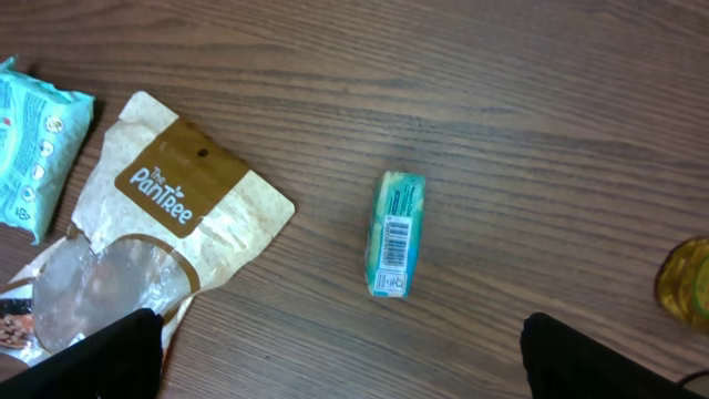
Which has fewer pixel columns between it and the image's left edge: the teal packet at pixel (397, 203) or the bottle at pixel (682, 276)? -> the teal packet
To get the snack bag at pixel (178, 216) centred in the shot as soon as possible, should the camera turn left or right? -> left
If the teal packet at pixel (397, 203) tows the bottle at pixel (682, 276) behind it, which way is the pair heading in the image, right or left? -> left
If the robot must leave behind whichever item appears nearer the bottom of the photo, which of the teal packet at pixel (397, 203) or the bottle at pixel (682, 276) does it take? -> the teal packet
